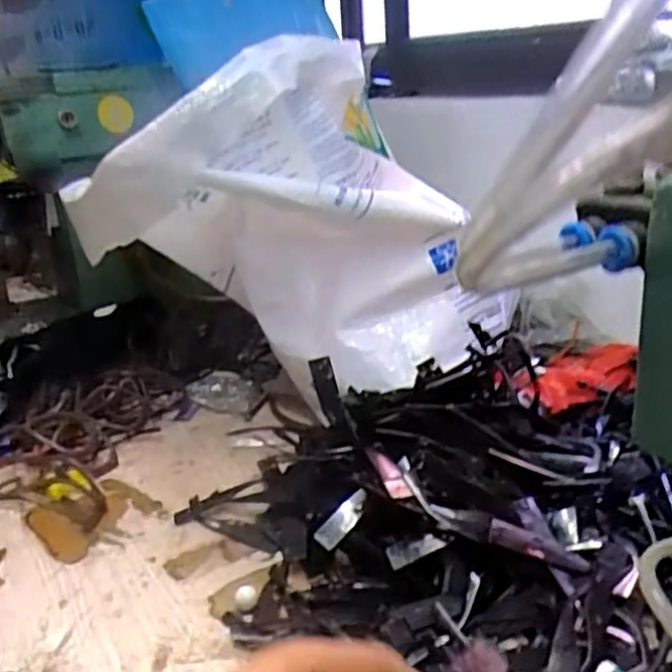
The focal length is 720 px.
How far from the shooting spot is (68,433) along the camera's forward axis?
88.5cm

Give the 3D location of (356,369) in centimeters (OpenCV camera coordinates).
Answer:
(2.4, 3.9, 82.4)

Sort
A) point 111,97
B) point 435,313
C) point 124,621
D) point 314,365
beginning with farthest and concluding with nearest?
point 111,97
point 435,313
point 314,365
point 124,621

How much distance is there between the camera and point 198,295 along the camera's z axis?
1088 mm

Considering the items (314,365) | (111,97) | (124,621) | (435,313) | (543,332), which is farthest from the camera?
(543,332)

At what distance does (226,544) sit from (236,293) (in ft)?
1.199

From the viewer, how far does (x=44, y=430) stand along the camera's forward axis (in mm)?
854

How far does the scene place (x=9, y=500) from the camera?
76.7cm

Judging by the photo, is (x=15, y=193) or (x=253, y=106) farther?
(x=15, y=193)

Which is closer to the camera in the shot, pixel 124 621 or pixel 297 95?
pixel 124 621

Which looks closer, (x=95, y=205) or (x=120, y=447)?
(x=95, y=205)

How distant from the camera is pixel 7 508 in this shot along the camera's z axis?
0.766 metres

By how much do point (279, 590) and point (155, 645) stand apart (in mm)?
116

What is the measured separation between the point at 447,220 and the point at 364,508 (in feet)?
1.058

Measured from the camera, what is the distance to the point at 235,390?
0.996 metres

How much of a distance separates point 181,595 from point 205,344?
0.491 m

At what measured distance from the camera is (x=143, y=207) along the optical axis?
679mm

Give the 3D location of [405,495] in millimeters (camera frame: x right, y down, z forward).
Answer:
(60, 138, 621)

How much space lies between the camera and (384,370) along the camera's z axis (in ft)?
2.703

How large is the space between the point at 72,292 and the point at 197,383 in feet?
1.070

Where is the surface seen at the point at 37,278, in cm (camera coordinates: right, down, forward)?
(-58.1, -11.3, 140.1)

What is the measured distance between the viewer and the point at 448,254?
824 millimetres

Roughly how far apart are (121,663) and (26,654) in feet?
0.263
